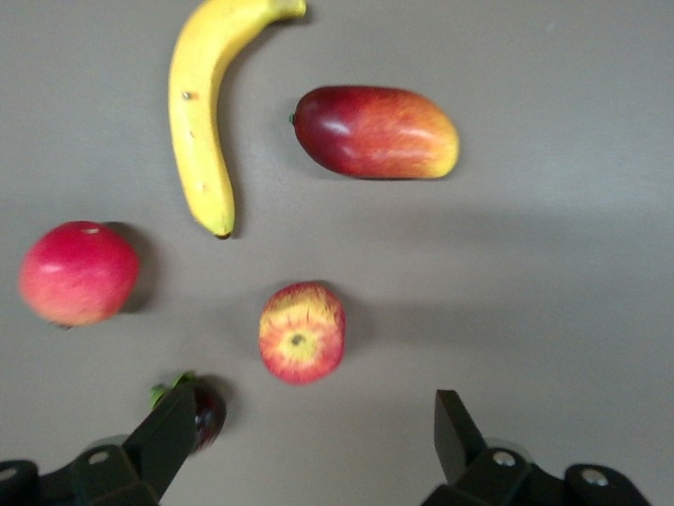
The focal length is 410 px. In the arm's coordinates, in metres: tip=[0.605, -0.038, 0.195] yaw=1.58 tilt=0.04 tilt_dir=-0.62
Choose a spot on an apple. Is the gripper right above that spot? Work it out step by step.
Apple: pixel (302, 332)
Where the gripper would land: (330, 321)
Gap right in the image ≈ -0.020 m
Gap up in the image ≈ -0.007 m
Image right, in the arm's axes = (cos(yaw), sin(yaw)) = (cos(1.58), sin(1.58)) = (-0.009, 1.000)
Image up, in the arm's axes = (-sin(yaw), cos(yaw)) = (-1.000, -0.009)
Move = gap right * image right + gap up * image up = -0.020 * (-0.009, 1.000) + (-0.007) * (-1.000, -0.009) = (0.007, -0.020) m
New position = tip + move = (0.605, -0.038) + (0.007, -0.020) = (0.612, -0.058) m
Distance to move = sqrt(0.007^2 + (-0.020)^2) = 0.021 m
Lined up (within 0.02 m)? 0.021 >= 0.02, so no
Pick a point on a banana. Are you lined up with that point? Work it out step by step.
Banana: pixel (200, 115)
Where the gripper would land: (330, 321)
Gap right in the image ≈ -0.094 m
Gap up in the image ≈ 0.151 m
Image right, in the arm's axes = (cos(yaw), sin(yaw)) = (cos(1.58), sin(1.58)) = (-0.009, 1.000)
Image up, in the arm's axes = (-sin(yaw), cos(yaw)) = (-1.000, -0.009)
Move = gap right * image right + gap up * image up = -0.094 * (-0.009, 1.000) + 0.151 * (-1.000, -0.009) = (-0.150, -0.095) m
New position = tip + move = (0.605, -0.038) + (-0.150, -0.095) = (0.455, -0.133) m
Distance to move = sqrt((-0.150)^2 + (-0.095)^2) = 0.178 m
Lined up (within 0.02 m)? 0.178 >= 0.02, so no
